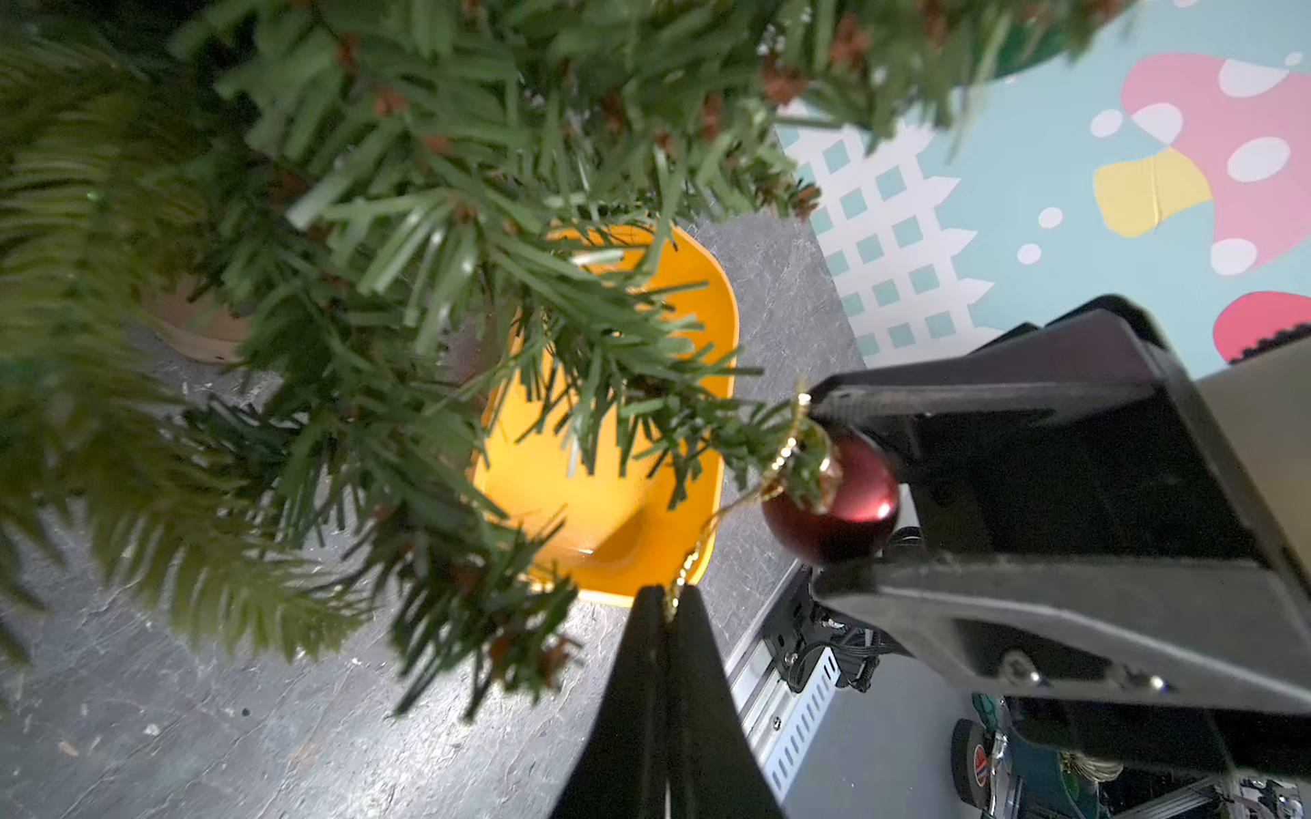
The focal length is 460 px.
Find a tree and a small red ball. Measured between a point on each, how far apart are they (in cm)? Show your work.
Tree: pixel (389, 166), depth ≈ 6.4 cm
Small red ball: pixel (849, 533), depth ≈ 8.6 cm
Offset in the image plane ≈ 9.1 cm
Depth offset = 8.6 − 6.4 = 2.2 cm
Straight-line distance = √(offset in the image plane² + depth offset²) = √(9.1² + 2.2²) = 9.4 cm
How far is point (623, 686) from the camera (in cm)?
7.0
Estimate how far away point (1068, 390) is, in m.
0.10
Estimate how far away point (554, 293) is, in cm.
7.3
